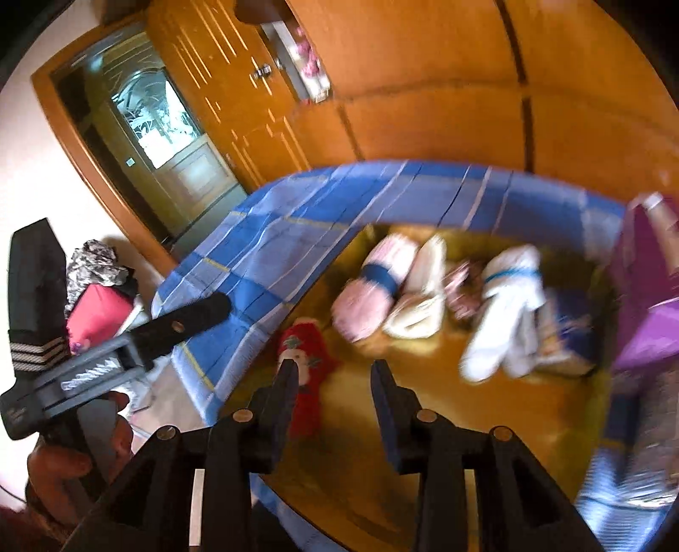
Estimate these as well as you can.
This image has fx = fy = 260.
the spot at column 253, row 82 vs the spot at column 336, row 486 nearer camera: spot at column 336, row 486
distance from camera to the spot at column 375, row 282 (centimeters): 25.9
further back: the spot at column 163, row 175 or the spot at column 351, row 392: spot at column 163, row 175
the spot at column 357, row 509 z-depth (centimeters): 15.7
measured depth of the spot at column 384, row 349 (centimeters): 24.7
